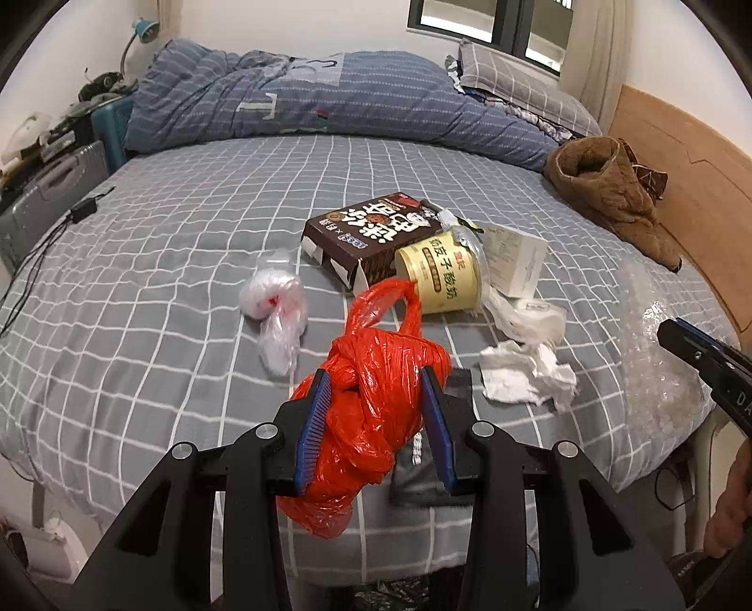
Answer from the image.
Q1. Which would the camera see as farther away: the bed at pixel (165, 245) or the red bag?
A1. The bed

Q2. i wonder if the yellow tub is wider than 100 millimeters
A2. No

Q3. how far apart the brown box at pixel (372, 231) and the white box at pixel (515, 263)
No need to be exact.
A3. 151 millimeters

